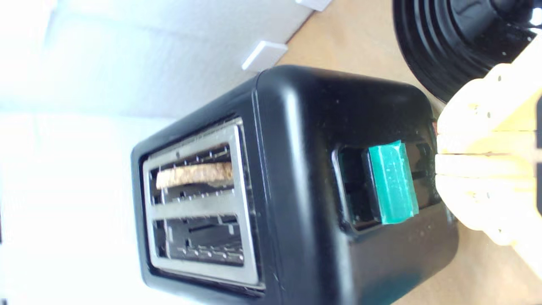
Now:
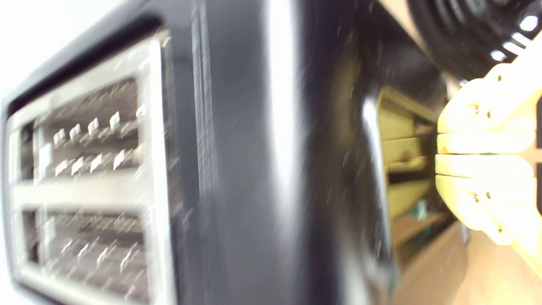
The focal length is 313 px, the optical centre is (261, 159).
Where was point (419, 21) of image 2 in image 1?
[410, 56]
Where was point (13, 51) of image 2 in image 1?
[117, 108]
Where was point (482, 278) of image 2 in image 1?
[479, 246]
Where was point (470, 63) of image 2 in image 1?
[450, 85]
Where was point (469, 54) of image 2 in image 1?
[449, 78]
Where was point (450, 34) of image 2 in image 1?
[433, 65]
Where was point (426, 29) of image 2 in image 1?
[415, 62]
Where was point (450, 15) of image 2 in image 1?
[432, 49]
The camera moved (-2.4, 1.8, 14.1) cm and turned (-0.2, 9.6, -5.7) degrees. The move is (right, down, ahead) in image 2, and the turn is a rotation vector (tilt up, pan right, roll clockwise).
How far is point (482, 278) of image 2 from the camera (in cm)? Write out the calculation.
In image 1: (479, 246)
Lens distortion: small
With the camera's turn undone = (479, 246) rotated by (0.2, -9.6, 5.7) degrees = (400, 254)
Disparity in x = 400 − 482 = -82 px
Pixels from centre = 400 − 261 = 139 px
Depth = (focal length × move right − pixels from centre × move ahead) ÷ disparity = (313 × (-2.4) − 139 × 14.1) ÷ (-82) = (-751.2 − 1959.9) ÷ (-82) = -2711.1 ÷ (-82) = 33.1 cm
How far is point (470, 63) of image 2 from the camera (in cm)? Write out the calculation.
In image 1: (450, 85)
Lens distortion: small
With the camera's turn undone = (450, 85) rotated by (0.2, -9.6, 5.7) degrees = (390, 105)
Disparity in x = 390 − 470 = -80 px
Pixels from centre = 390 − 261 = 129 px
Depth = (focal length × move right − pixels from centre × move ahead) ÷ disparity = (313 × (-2.4) − 129 × 14.1) ÷ (-80) = (-751.2 − 1818.9) ÷ (-80) = -2570.1 ÷ (-80) = 32.1 cm
